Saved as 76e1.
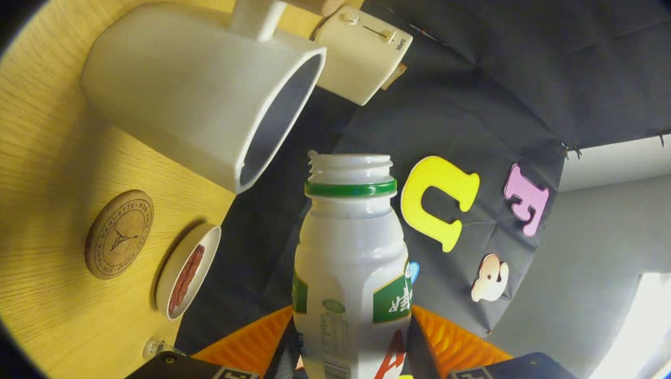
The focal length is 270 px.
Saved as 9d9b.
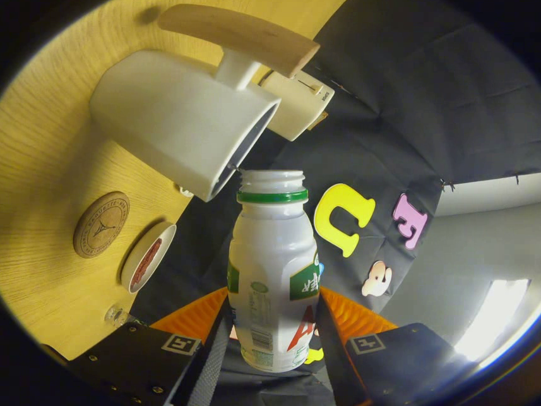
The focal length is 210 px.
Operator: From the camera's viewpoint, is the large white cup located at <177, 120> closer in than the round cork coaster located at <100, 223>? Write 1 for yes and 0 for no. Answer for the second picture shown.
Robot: 1
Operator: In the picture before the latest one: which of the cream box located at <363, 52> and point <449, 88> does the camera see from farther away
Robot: Point <449, 88>
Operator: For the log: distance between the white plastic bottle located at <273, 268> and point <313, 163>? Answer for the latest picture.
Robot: 911mm
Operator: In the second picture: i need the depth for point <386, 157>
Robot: 1119mm
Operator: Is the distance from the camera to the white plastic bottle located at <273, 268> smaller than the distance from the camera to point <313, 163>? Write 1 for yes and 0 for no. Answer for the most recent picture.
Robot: 1
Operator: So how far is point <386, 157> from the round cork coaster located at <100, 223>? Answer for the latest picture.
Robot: 1360mm
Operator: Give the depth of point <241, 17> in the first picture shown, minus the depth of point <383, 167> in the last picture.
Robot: -1044mm
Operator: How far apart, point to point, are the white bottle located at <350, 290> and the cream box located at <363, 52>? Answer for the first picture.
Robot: 478mm
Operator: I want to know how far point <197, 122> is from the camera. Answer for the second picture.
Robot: 78mm
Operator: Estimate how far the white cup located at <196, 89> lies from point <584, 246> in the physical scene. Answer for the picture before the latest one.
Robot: 2380mm
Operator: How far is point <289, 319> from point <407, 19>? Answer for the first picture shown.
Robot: 1240mm
